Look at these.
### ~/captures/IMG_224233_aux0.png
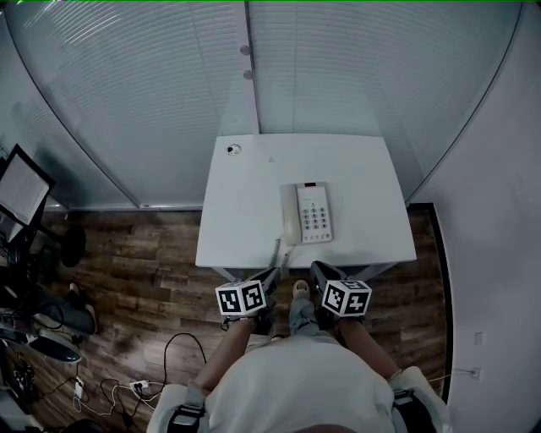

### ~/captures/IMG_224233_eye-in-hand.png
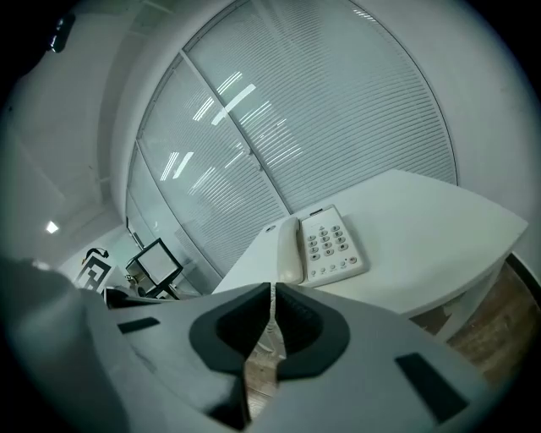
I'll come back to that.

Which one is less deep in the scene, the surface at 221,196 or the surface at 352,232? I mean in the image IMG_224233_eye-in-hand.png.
The surface at 352,232.
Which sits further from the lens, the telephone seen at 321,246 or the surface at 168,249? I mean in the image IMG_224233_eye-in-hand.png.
The surface at 168,249.
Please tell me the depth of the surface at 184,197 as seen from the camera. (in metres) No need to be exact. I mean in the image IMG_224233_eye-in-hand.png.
1.02 metres.
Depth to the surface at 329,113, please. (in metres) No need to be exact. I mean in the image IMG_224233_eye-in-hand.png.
0.49 metres.
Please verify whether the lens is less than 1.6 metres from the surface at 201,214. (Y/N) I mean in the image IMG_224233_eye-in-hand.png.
Y.
